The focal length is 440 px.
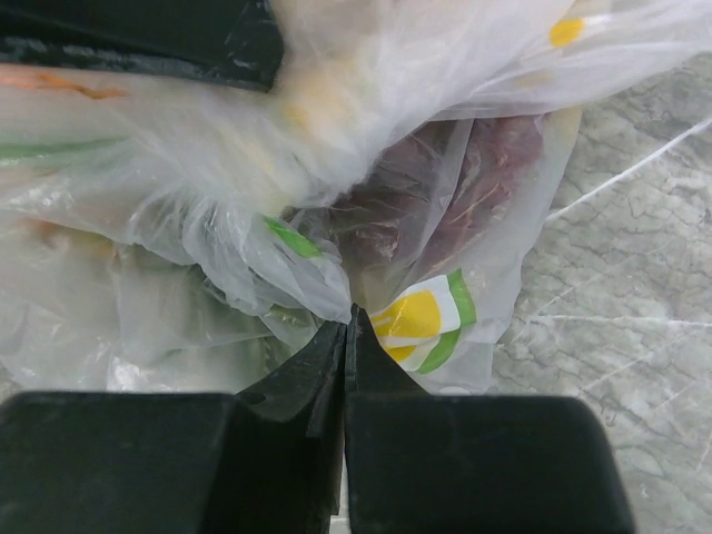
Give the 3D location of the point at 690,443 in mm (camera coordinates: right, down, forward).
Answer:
(144, 79, 191)

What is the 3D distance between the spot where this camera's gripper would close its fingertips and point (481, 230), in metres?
0.07

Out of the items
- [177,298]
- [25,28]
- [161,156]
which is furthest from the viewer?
[177,298]

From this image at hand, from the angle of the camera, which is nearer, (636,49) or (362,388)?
(362,388)

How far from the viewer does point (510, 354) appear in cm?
20.1

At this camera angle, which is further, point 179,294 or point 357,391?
point 179,294

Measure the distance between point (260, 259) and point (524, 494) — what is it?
4.21 inches

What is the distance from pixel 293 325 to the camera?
166mm

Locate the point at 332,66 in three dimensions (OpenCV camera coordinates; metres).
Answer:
(-0.008, -0.051, 0.112)

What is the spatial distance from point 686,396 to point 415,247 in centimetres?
13.9

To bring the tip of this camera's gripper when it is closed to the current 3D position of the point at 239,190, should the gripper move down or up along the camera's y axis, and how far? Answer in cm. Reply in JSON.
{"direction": "up", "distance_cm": 3.9}

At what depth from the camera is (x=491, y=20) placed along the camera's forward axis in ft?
0.38

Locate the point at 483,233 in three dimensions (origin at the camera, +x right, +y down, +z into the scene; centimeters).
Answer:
(5.0, -1.4, 18.5)

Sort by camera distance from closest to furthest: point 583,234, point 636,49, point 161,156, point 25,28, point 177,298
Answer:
point 25,28, point 161,156, point 636,49, point 177,298, point 583,234

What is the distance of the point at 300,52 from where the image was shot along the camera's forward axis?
0.11m

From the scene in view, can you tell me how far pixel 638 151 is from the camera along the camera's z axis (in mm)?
204

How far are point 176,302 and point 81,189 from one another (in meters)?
0.06

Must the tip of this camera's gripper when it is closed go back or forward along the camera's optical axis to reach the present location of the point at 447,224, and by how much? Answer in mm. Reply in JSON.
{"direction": "forward", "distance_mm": 38}

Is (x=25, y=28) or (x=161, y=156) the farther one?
(x=161, y=156)

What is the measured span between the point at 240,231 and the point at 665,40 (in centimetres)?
15.3

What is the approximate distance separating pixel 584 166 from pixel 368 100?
0.14 metres

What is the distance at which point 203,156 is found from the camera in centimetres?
12.1

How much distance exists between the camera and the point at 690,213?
20.0cm

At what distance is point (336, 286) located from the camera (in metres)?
0.13

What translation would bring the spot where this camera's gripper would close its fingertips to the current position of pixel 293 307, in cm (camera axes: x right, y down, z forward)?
(-2.0, -0.4, 0.5)

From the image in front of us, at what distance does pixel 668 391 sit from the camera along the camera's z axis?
193mm

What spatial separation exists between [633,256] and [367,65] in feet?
0.52
